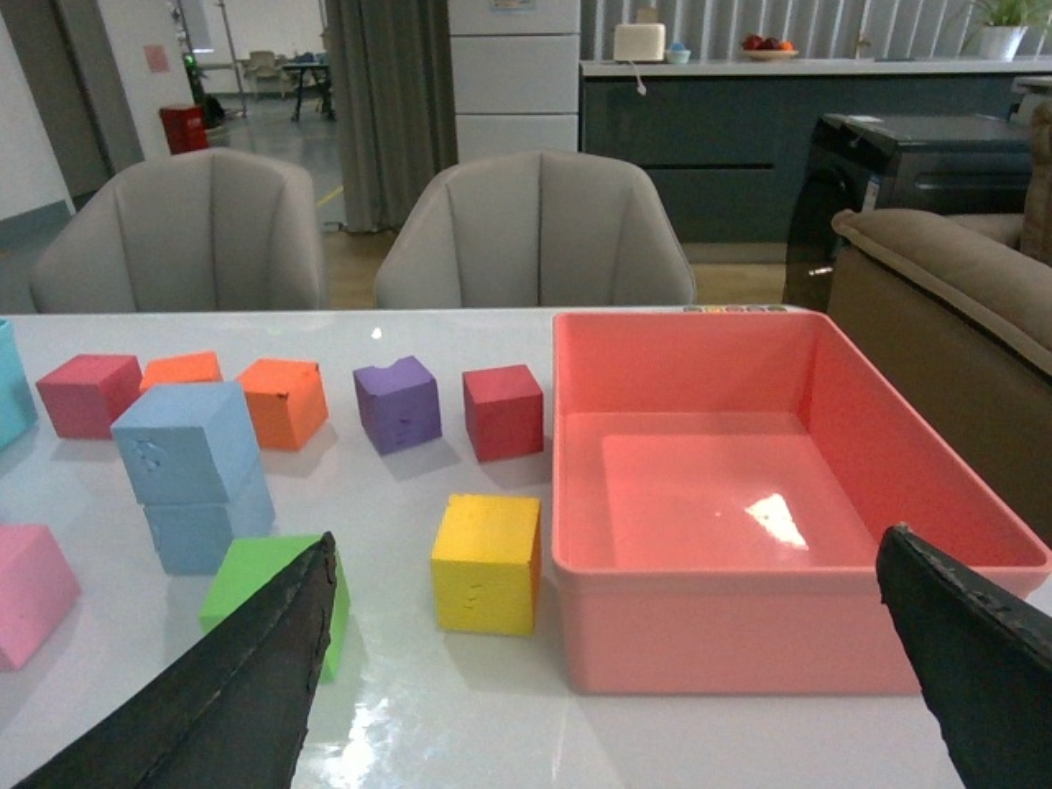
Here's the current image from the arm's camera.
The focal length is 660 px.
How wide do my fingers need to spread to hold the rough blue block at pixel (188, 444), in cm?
8.6 centimeters
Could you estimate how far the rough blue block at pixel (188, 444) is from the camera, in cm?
40.4 centimeters
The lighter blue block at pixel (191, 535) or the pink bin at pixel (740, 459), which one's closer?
the lighter blue block
